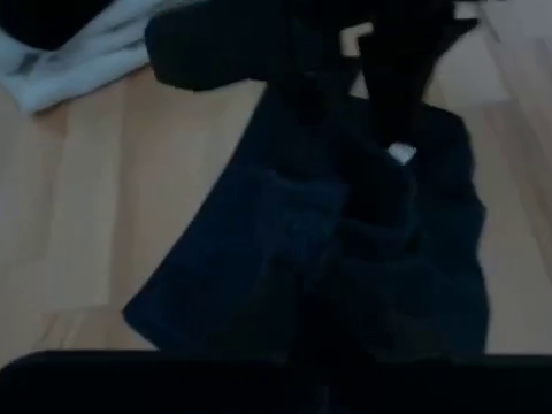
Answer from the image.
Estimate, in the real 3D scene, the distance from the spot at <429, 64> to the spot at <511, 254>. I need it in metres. 0.115
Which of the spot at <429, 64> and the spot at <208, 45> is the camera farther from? spot at <429, 64>
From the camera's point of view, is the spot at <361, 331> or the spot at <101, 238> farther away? spot at <101, 238>
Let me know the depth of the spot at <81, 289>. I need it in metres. 0.224
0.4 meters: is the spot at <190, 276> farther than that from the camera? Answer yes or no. No.
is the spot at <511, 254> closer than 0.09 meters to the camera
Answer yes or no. No.
